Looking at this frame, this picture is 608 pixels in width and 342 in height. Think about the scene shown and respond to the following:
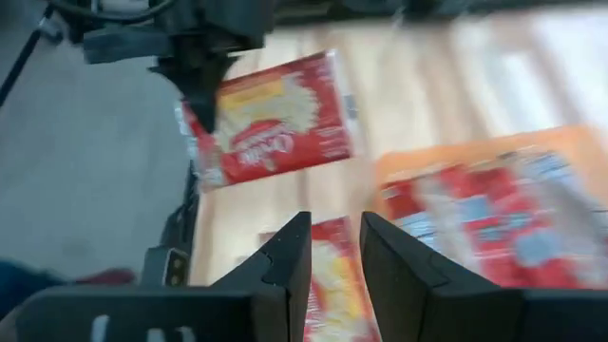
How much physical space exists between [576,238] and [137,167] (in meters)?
1.630

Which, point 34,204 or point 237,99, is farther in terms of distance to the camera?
point 34,204

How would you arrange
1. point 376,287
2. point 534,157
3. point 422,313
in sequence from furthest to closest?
point 534,157 → point 376,287 → point 422,313

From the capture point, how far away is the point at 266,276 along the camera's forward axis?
2.48 inches

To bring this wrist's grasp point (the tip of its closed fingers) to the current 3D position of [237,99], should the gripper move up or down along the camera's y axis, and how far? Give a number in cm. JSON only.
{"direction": "up", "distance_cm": 9.3}

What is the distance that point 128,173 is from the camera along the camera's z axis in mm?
1495

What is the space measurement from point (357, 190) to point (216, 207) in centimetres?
17.8

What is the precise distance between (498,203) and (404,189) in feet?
0.321

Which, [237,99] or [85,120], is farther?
[85,120]

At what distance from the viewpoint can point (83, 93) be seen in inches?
70.07

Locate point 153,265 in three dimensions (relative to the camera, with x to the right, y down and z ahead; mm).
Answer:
(-160, 94, 320)

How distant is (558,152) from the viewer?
364mm

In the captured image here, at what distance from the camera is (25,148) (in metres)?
1.609

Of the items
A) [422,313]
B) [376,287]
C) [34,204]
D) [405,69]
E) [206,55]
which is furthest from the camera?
[34,204]

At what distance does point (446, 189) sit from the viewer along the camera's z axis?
33.8 centimetres

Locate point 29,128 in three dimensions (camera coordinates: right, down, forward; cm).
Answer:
(-151.3, -24.9, 167.3)

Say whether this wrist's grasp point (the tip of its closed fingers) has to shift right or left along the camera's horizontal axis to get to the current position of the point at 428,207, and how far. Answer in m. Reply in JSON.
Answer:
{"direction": "right", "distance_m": 0.117}

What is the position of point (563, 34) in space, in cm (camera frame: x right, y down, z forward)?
(41.7, -22.8, 50.3)

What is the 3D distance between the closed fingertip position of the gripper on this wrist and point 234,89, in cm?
23.6

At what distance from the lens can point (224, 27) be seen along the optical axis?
0.258 m

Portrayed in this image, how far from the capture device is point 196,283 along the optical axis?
34.2 cm

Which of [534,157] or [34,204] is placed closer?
[534,157]

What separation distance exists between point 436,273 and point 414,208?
28.1cm

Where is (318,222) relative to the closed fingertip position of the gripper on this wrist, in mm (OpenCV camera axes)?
(2, 38, 256)

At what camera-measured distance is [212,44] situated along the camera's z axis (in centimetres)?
26.7

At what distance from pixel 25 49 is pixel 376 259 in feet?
9.400

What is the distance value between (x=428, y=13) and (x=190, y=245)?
1.774ft
